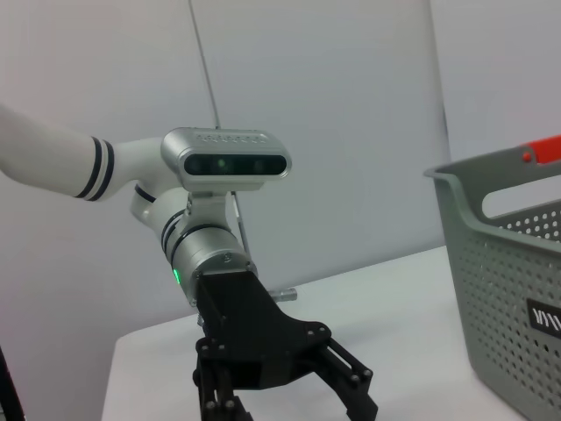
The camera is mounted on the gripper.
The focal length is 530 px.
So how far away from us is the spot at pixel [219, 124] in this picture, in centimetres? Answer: About 83.0 centimetres.
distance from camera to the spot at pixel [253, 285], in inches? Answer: About 16.3 inches.
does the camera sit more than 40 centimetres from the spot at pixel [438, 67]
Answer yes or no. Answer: Yes.
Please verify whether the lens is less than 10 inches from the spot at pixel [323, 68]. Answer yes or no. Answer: No.
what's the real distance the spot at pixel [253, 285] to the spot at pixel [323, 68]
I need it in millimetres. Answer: About 521 millimetres.
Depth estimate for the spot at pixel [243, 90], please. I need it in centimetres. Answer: About 82.5 centimetres.
